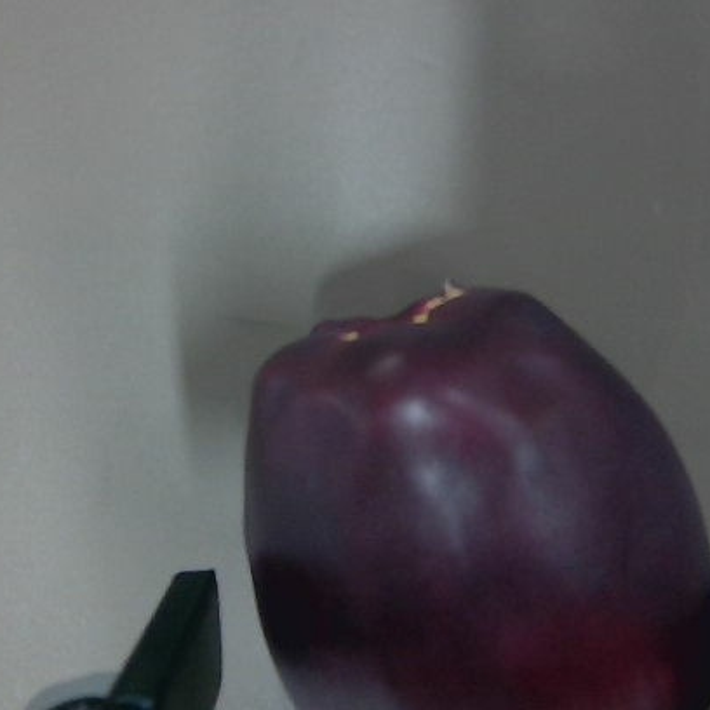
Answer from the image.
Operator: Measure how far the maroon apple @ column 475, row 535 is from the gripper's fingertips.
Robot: roughly 4.0 centimeters
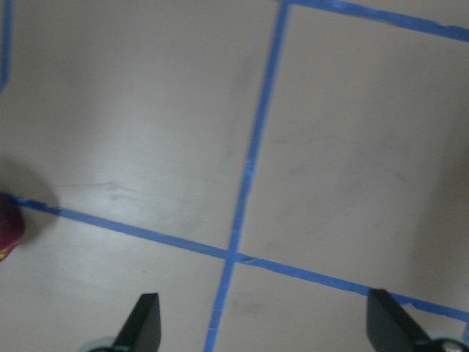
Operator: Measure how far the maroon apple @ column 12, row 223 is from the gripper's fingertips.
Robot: roughly 28.3 centimeters
